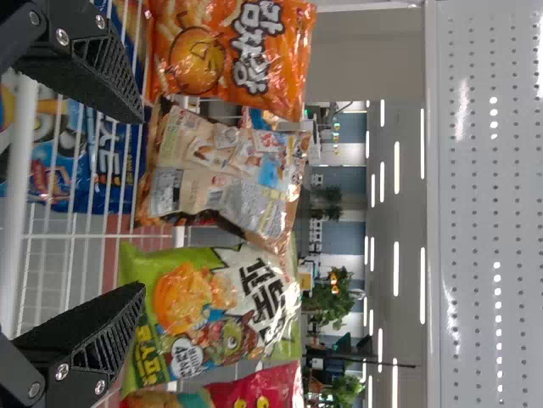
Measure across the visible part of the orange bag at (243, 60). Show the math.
Physical size ≈ 20.7 cm
Edges: (150, 60), (309, 60)
Size in pixels = 309 − 150 = 159 px
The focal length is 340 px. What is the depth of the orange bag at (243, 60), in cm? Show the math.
Distance = focal length × physical size / size in pixels = 340 × 20.7 / 159 = 44.3 cm
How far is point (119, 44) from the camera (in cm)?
13.1
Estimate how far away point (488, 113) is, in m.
0.423
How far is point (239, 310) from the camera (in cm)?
39.3
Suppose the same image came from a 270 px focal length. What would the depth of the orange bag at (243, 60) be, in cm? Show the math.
Distance = focal length × physical size / size in pixels = 270 × 20.7 / 159 = 35.2 cm
